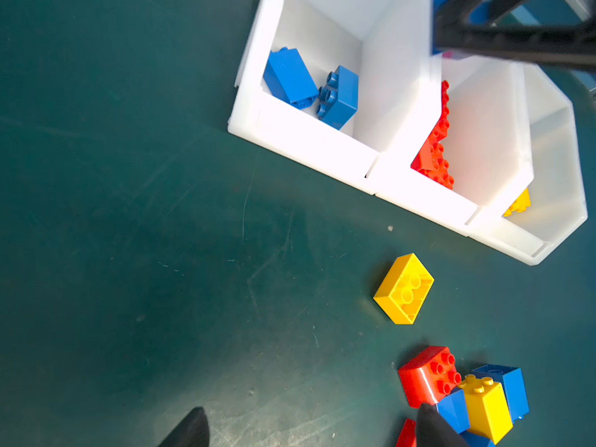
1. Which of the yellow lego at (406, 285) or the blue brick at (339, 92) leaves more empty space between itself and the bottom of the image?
The blue brick.
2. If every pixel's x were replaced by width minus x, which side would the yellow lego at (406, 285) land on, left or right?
Left.
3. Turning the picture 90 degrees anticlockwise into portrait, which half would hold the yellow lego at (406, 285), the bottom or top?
Top.
